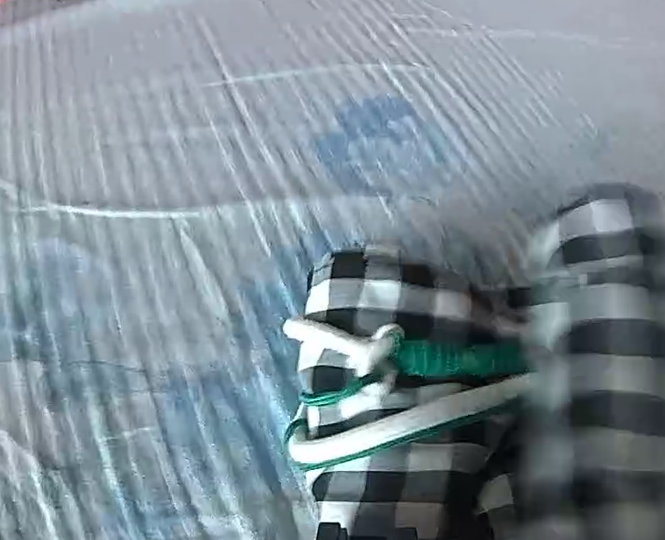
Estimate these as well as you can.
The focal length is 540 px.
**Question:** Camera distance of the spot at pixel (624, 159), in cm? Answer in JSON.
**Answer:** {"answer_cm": 29.3}

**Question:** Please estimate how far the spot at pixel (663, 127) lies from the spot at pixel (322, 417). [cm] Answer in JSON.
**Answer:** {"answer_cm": 32.6}

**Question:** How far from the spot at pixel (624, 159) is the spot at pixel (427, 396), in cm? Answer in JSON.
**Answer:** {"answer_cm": 23.4}

